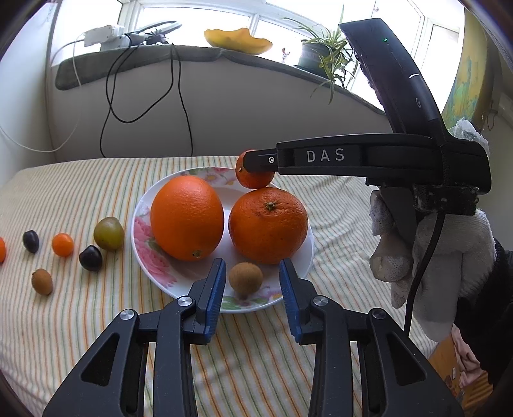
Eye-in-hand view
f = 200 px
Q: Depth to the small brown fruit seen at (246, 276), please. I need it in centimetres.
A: 11.7 centimetres
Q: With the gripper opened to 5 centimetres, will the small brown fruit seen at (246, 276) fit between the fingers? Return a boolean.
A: true
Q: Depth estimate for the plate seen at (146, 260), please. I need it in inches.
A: 5.2 inches
